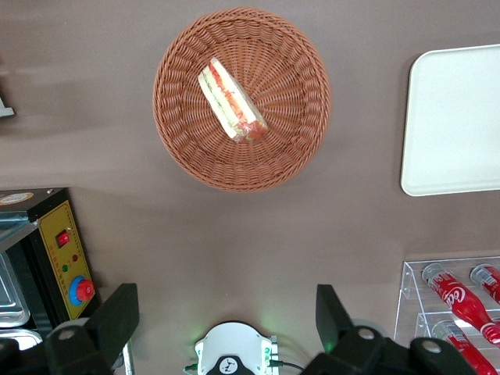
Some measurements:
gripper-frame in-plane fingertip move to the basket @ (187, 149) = Left by 101 mm, then up by 63 mm.
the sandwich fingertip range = 340 mm.
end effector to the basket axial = 400 mm.
